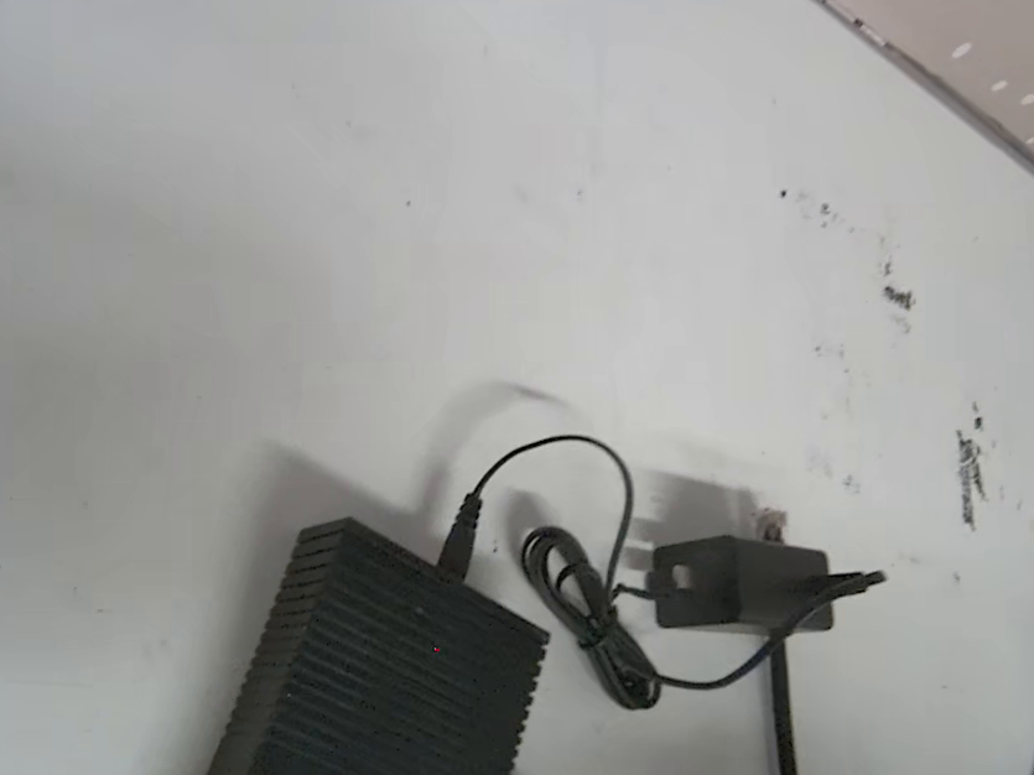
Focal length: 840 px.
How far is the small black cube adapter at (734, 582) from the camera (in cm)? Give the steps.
Real size ≈ 5.7 cm
Edge pixels: (649, 580), (825, 585)
Size in the image = √((825 − 649)² + (585 − 580)²) = 176 px
Depth = focal length × real size ÷ size in the image = 840 × 5.7 ÷ 176 = 27.2 cm
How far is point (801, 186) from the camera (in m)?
0.39
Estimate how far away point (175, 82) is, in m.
0.22
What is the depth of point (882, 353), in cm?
39.8
